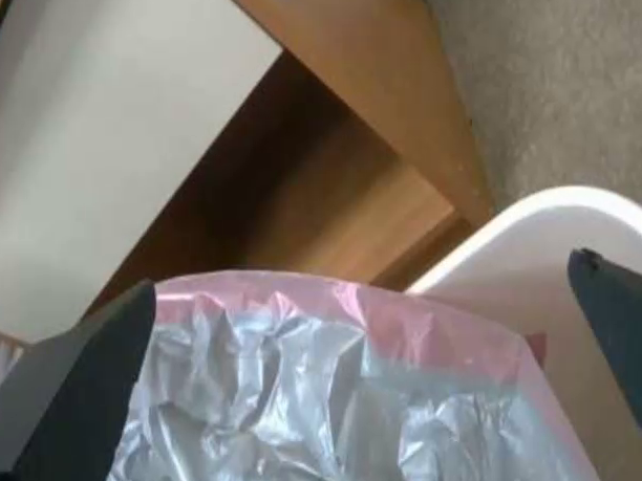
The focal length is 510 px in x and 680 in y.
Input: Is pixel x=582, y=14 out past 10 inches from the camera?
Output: yes
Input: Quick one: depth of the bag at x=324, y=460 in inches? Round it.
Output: approx. 9 inches
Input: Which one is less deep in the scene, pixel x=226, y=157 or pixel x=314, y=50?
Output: pixel x=314, y=50
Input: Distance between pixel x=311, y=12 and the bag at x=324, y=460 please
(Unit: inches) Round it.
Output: approx. 10 inches
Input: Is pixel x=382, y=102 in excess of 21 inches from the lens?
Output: no
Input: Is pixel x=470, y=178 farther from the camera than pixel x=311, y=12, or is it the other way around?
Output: pixel x=470, y=178
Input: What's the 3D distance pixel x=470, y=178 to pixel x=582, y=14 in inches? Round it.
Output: approx. 7 inches
